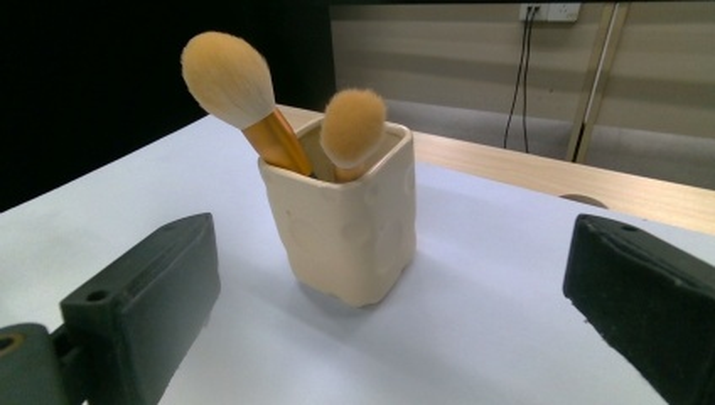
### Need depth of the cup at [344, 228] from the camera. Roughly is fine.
21 centimeters from the camera.

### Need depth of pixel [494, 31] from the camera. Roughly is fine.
127 centimeters from the camera.

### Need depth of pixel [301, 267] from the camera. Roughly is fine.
26 centimeters from the camera.

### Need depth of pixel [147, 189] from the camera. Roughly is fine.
43 centimeters from the camera.

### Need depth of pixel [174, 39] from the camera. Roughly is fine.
86 centimeters from the camera.

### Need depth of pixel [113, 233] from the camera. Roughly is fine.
37 centimeters from the camera.

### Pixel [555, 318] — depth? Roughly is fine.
24 centimeters or so.

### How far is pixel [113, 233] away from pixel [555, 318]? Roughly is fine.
About 40 centimeters.

